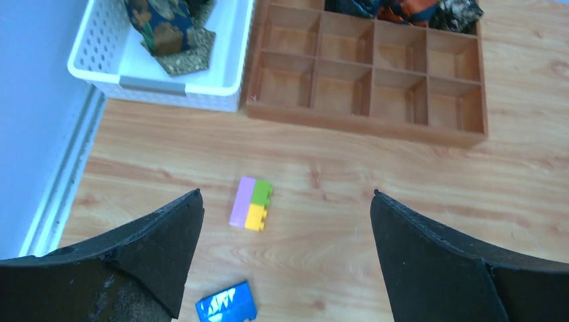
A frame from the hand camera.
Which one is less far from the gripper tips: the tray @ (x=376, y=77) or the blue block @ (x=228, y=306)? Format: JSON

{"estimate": "blue block"}

